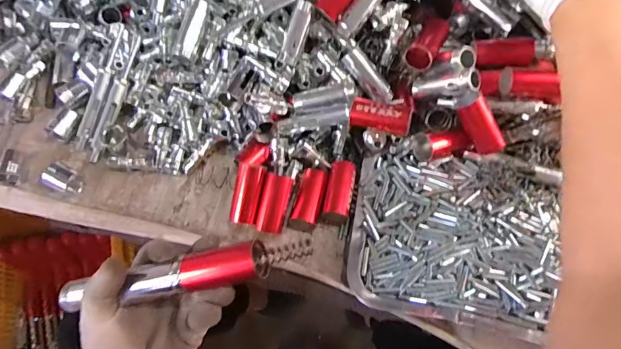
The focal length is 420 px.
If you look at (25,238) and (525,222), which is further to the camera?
(25,238)

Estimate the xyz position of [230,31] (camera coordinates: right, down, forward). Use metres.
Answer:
(-0.090, -0.161, 0.472)

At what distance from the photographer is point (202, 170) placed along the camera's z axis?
48.5 cm

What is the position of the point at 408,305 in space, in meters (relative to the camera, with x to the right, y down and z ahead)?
(0.092, 0.123, 0.395)

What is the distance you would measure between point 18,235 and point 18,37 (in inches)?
22.07

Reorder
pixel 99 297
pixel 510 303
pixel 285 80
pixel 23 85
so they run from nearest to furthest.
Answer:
pixel 99 297
pixel 510 303
pixel 285 80
pixel 23 85

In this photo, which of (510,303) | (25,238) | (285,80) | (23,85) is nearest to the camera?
(510,303)

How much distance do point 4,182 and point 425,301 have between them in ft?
1.525

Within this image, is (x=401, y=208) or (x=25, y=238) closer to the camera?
(x=401, y=208)

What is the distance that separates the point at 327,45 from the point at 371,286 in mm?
274

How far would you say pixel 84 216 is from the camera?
45.8cm

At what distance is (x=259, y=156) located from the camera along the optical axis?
47.7cm

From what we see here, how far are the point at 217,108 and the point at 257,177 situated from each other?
0.108 metres

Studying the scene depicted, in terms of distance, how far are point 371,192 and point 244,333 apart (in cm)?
69.5

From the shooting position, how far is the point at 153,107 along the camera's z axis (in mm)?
481

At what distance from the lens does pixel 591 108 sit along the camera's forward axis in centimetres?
30.0

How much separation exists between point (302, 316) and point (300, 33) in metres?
0.701

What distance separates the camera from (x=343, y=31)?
468 millimetres

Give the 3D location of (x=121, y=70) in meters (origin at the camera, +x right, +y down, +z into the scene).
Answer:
(-0.229, -0.126, 0.510)

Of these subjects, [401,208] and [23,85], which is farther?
[23,85]

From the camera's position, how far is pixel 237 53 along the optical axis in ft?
1.597

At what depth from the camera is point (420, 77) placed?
1.606 ft

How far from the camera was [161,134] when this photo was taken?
0.495m
